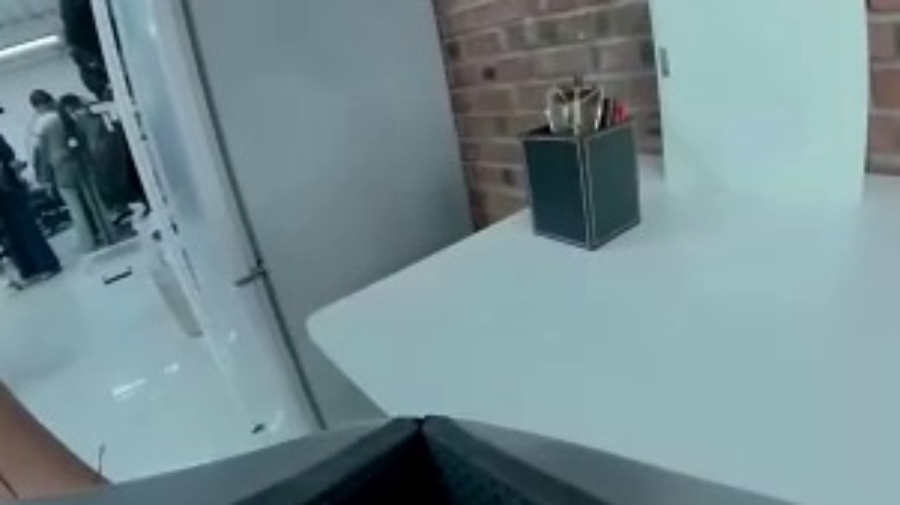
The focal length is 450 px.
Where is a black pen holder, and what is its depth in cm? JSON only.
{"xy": [584, 192], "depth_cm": 42.9}
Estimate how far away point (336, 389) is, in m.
0.858
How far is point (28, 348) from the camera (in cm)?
206.0
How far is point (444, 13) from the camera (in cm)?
97.9
